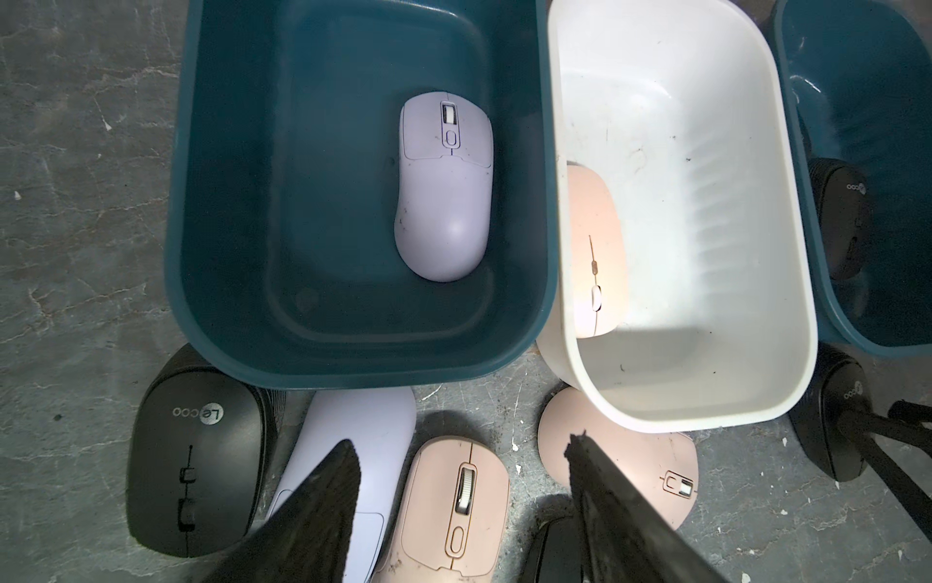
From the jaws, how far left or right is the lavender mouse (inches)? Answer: 0.5 to the left
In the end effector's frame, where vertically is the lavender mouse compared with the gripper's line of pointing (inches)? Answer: 1.9 up
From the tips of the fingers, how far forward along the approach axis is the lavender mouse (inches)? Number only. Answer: 4.8
